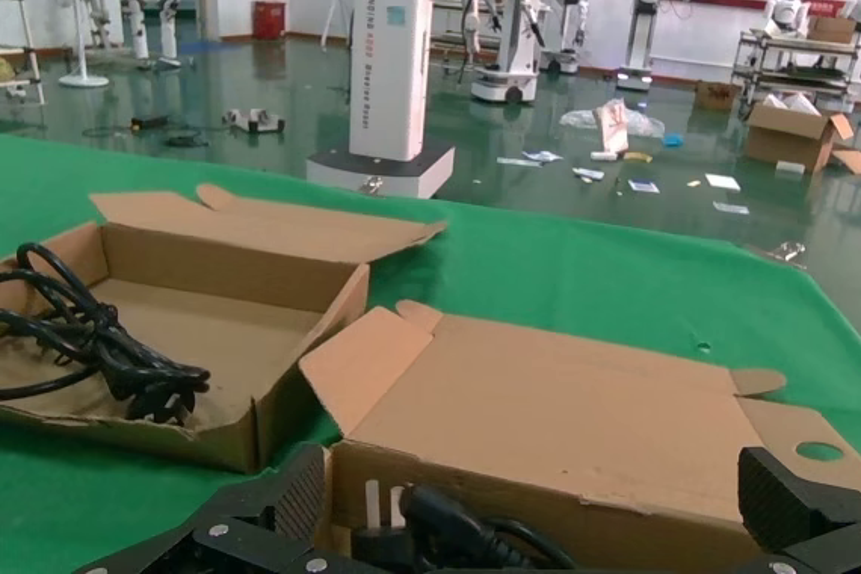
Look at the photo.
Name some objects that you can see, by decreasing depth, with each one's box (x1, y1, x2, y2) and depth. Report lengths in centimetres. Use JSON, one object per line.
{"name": "red bin", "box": [252, 2, 285, 41], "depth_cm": 669.3}
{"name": "metal cart", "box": [733, 30, 859, 112], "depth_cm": 572.3}
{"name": "clear plastic bag", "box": [559, 109, 665, 139], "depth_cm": 503.9}
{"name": "open cardboard box", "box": [0, 186, 443, 471], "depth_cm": 50.8}
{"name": "black power cable", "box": [0, 243, 210, 424], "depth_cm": 38.9}
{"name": "black power plug", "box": [350, 480, 414, 574], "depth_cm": 25.8}

